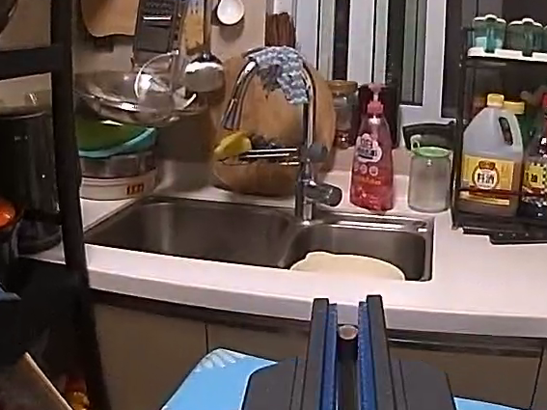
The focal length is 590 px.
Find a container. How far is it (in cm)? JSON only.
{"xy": [492, 140], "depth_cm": 120.1}
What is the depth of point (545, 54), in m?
1.182
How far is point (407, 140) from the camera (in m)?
1.435
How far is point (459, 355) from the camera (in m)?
0.867
